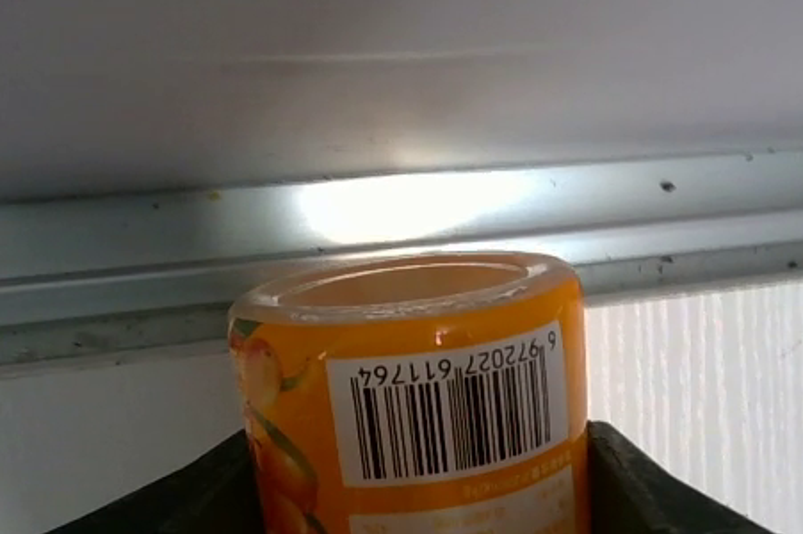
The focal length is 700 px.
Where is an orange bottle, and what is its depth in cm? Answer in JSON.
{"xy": [415, 394], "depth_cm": 9.9}
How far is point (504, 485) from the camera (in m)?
0.105
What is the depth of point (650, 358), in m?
0.182
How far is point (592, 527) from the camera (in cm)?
12.7
